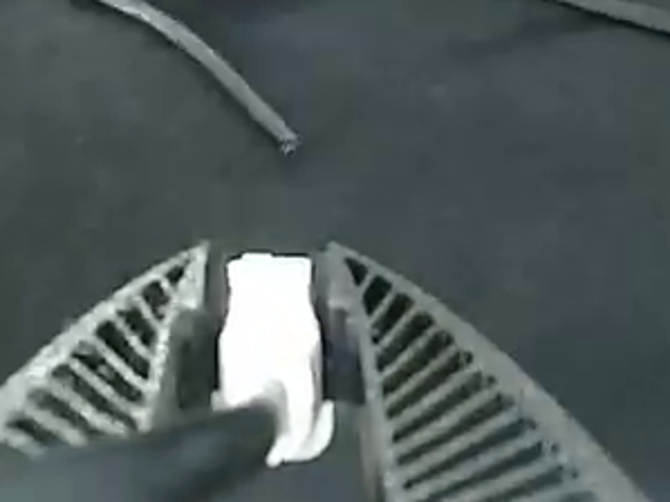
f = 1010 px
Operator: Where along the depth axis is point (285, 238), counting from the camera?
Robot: 0.224 m.
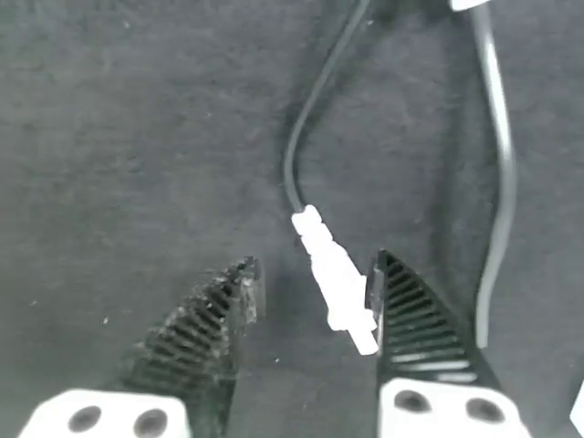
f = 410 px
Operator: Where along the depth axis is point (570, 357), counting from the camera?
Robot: 0.193 m.
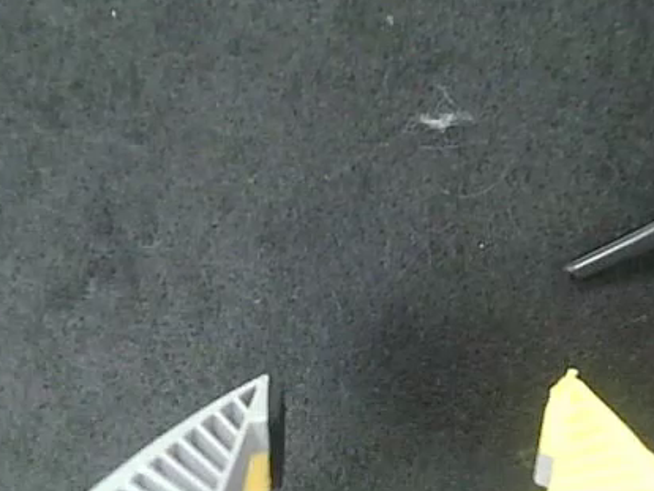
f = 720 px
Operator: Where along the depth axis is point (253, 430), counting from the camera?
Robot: 0.110 m.
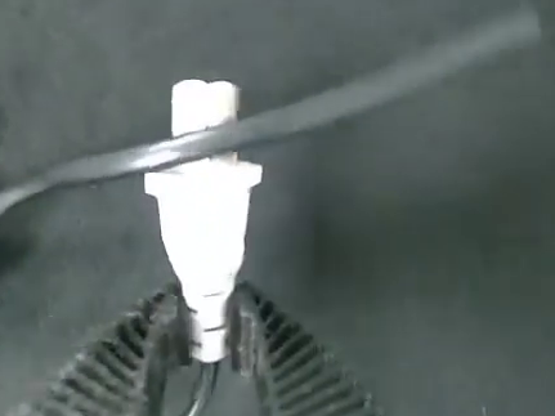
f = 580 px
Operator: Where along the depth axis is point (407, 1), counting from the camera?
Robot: 0.154 m.
